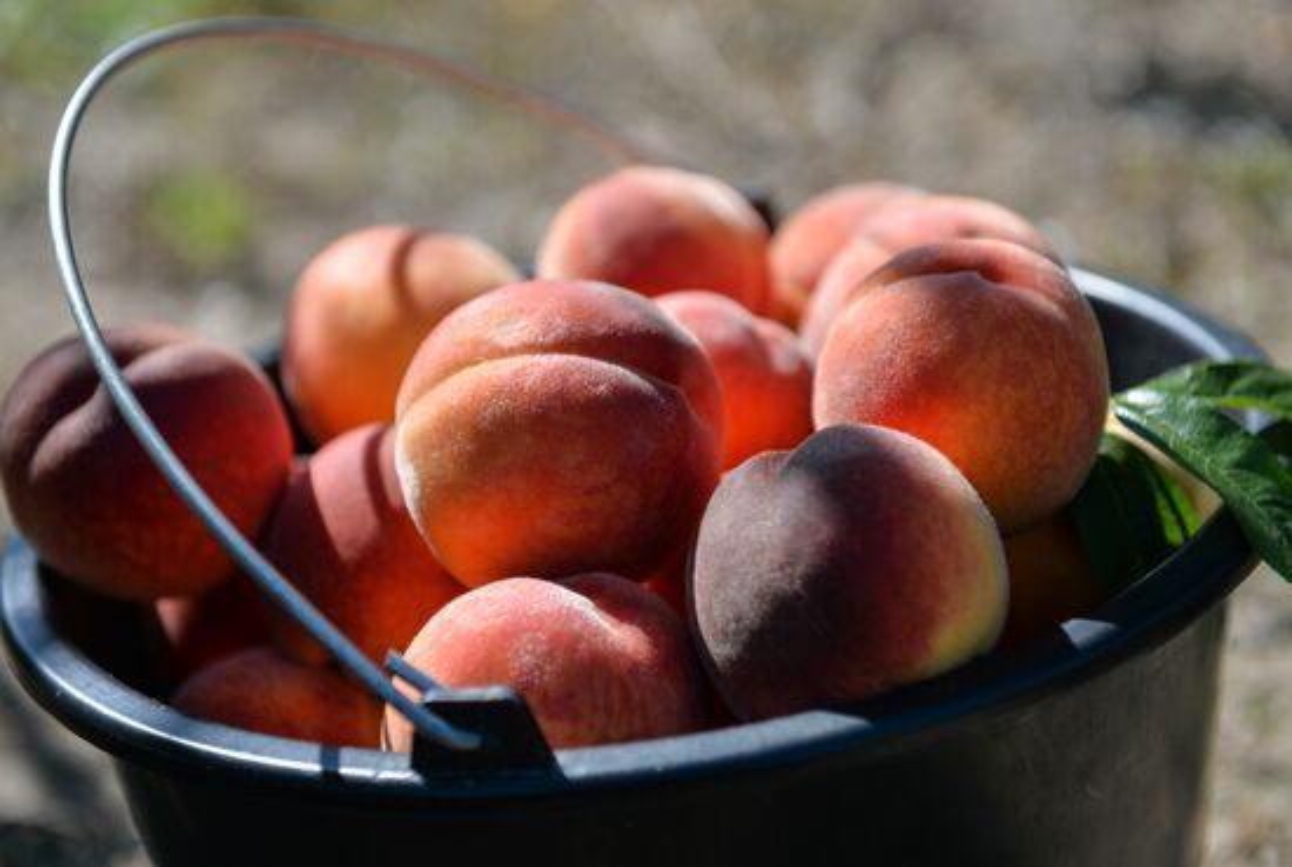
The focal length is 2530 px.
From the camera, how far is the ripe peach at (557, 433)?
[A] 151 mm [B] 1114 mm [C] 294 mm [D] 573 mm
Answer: [D] 573 mm
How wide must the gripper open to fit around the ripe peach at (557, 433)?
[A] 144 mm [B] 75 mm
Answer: [B] 75 mm
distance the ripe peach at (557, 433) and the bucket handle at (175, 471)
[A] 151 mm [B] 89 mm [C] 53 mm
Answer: [B] 89 mm
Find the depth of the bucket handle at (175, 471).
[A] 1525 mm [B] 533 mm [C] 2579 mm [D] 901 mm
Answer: [B] 533 mm
